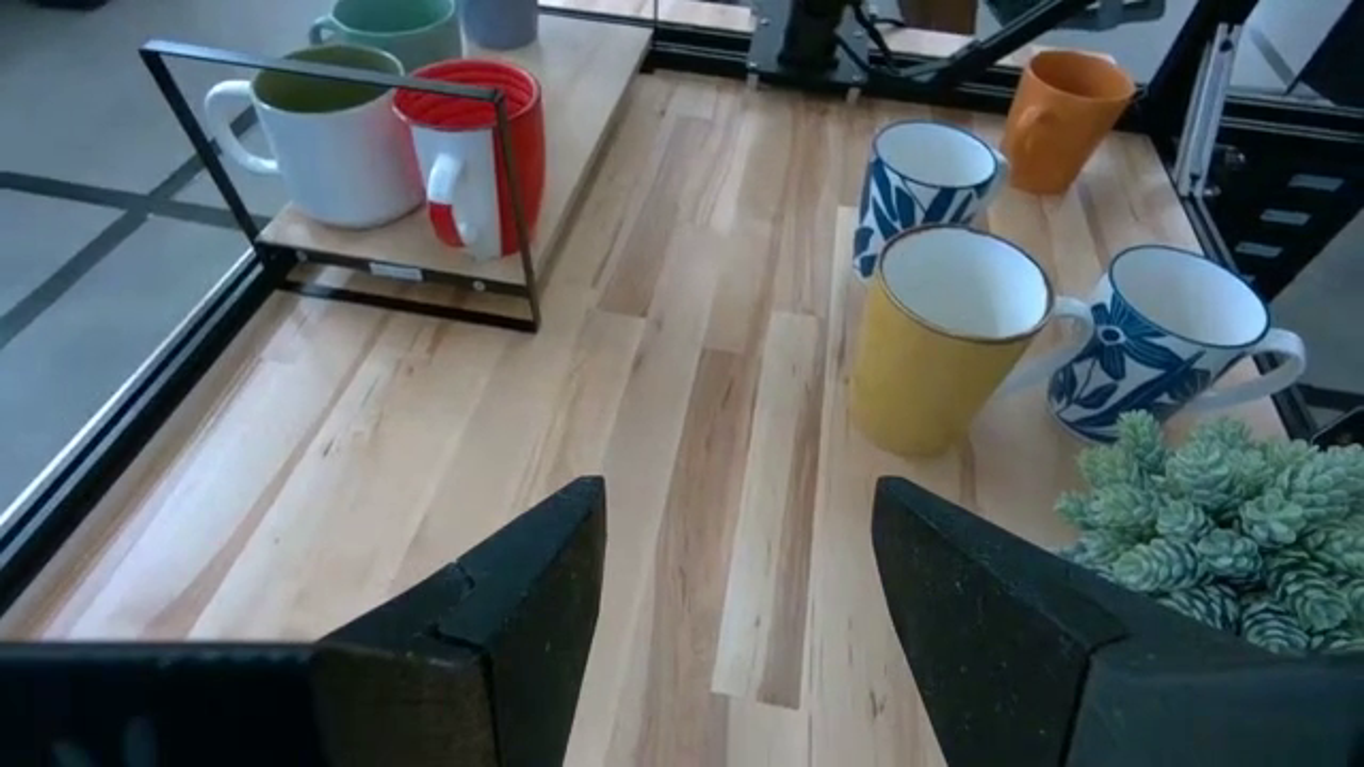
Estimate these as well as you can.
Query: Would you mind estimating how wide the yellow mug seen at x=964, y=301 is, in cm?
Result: Approximately 13.4 cm.
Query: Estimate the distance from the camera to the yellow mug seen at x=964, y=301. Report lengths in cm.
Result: Around 39.5 cm.
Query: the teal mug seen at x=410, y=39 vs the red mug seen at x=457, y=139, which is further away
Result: It's the teal mug.
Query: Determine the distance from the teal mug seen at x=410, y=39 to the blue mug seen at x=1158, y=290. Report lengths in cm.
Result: It's about 51.3 cm.
